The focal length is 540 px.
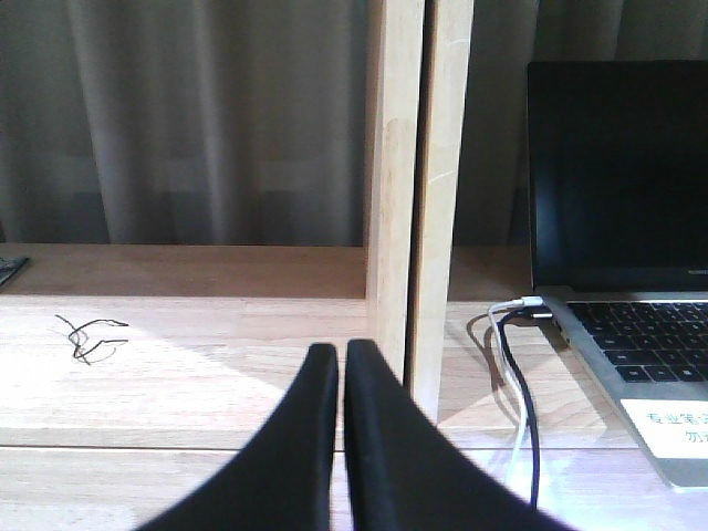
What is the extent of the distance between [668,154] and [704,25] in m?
0.215

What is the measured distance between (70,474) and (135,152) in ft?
1.302

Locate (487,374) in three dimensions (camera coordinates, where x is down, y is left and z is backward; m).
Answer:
(0.098, -0.109, -0.411)

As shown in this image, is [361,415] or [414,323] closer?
[361,415]

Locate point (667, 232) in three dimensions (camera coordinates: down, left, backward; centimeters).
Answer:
(-1.0, -30.4, -51.6)

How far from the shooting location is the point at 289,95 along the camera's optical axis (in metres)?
0.640

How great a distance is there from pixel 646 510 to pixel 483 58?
0.460 m

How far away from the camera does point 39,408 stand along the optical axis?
37.1 centimetres

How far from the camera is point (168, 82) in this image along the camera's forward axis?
63.0cm

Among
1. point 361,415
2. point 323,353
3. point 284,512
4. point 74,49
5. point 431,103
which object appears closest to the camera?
point 284,512

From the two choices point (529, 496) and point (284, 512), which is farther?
point (529, 496)

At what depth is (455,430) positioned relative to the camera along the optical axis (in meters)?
0.364

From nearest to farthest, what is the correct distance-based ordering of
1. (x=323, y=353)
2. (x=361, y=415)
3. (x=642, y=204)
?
1. (x=361, y=415)
2. (x=323, y=353)
3. (x=642, y=204)

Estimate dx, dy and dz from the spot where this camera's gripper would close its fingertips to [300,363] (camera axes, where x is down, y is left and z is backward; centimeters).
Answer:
(6.1, 3.1, -29.6)

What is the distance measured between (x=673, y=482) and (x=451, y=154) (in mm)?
221

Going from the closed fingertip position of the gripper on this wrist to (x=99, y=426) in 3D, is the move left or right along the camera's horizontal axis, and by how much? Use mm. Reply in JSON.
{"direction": "left", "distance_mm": 156}

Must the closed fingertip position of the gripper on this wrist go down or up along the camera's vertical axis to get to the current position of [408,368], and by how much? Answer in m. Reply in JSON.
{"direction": "down", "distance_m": 0.050}

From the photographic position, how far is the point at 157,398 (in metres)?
0.381

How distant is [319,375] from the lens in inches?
3.91

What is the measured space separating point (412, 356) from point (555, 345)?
0.165m

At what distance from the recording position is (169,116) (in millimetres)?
645

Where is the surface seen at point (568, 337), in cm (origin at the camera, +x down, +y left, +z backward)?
(7.5, -17.9, -43.7)

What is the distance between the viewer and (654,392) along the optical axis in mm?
375

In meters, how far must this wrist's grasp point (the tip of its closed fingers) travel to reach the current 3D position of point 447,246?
0.202

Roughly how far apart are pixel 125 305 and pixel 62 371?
0.322 feet

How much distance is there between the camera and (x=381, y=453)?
7.5 cm
